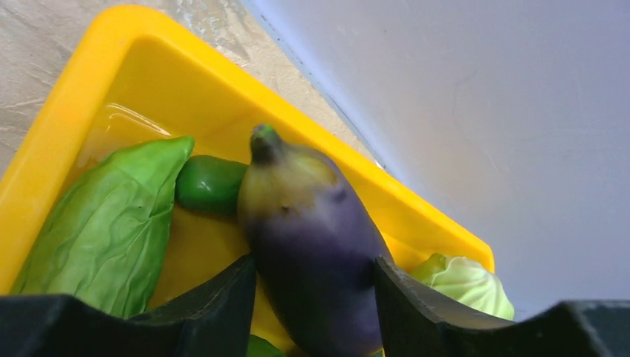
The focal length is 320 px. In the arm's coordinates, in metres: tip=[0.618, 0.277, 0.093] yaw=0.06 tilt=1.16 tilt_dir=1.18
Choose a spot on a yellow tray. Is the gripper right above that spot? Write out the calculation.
Yellow tray: pixel (147, 85)
Going straight down, the gripper lands at: (315, 262)
Offset right in the picture ≈ -0.070 m
Offset up in the picture ≈ 0.072 m
Picture right, in the arm's axes = (cos(yaw), sin(yaw)) = (cos(0.06), sin(0.06)) = (0.998, 0.060)
Picture up, in the arm's axes = (-sin(yaw), cos(yaw)) = (-0.060, 0.998)
Move = offset right · picture right + offset up · picture up = -0.070 · (0.998, 0.060) + 0.072 · (-0.060, 0.998) = (-0.074, 0.068) m
Goal = tip + move = (0.618, 0.277) + (-0.074, 0.068) = (0.544, 0.345) m
Distance to move = √((-0.074)² + 0.068²) = 0.100 m
Lined up (within 0.02 m)? 0.100 ≥ 0.02, so no
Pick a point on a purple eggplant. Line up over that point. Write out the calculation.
Purple eggplant: pixel (313, 238)
Going straight down, the gripper lands at: (315, 262)
Offset right in the picture ≈ -0.025 m
Offset up in the picture ≈ 0.008 m
Picture right, in the arm's axes = (cos(yaw), sin(yaw)) = (cos(0.06), sin(0.06)) = (0.998, 0.060)
Picture up, in the arm's axes = (-sin(yaw), cos(yaw)) = (-0.060, 0.998)
Move = offset right · picture right + offset up · picture up = -0.025 · (0.998, 0.060) + 0.008 · (-0.060, 0.998) = (-0.025, 0.006) m
Goal = tip + move = (0.618, 0.277) + (-0.025, 0.006) = (0.593, 0.283) m
Distance to move = √((-0.025)² + 0.006²) = 0.026 m
Lined up before moving (within 0.02 m)? 0.026 ≥ 0.02, so no
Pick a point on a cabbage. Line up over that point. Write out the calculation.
Cabbage: pixel (455, 275)
Going straight down, the gripper lands at: (315, 262)
Offset right in the picture ≈ 0.169 m
Offset up in the picture ≈ -0.012 m
Picture right, in the arm's axes = (cos(yaw), sin(yaw)) = (cos(0.06), sin(0.06)) = (0.998, 0.060)
Picture up, in the arm's axes = (-sin(yaw), cos(yaw)) = (-0.060, 0.998)
Move = offset right · picture right + offset up · picture up = 0.169 · (0.998, 0.060) + (-0.012) · (-0.060, 0.998) = (0.169, -0.002) m
Goal = tip + move = (0.618, 0.277) + (0.169, -0.002) = (0.787, 0.275) m
Distance to move = √(0.169² + (-0.002)²) = 0.169 m
Lined up before moving (within 0.02 m)? 0.169 ≥ 0.02, so no
